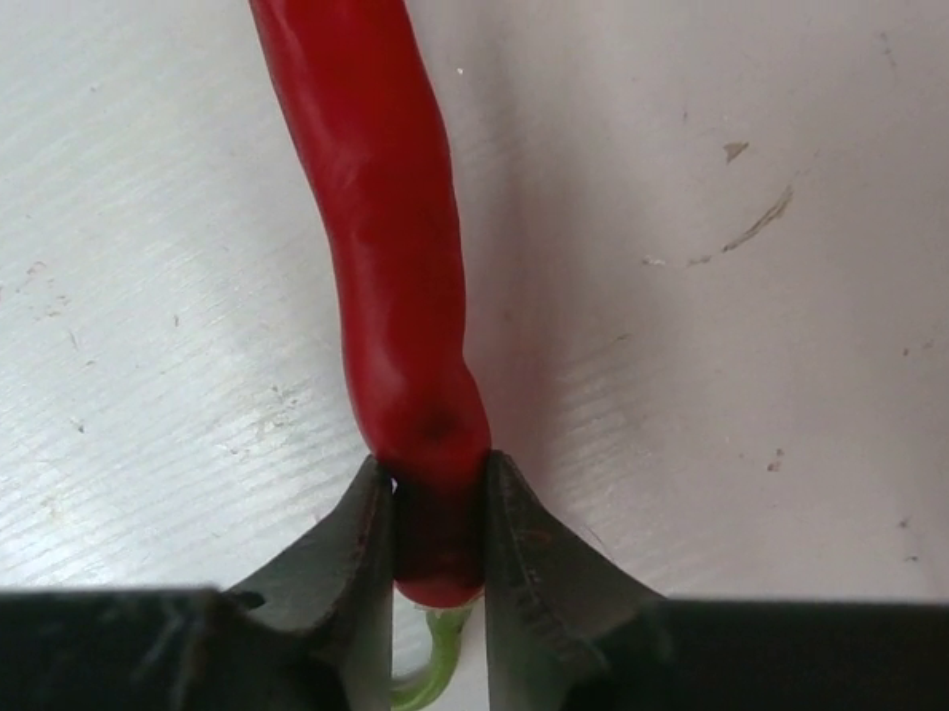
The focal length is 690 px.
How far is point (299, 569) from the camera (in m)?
0.085
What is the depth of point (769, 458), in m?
0.160
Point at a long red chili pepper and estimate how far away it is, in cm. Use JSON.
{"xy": [337, 43], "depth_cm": 11.5}
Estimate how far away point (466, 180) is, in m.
0.151
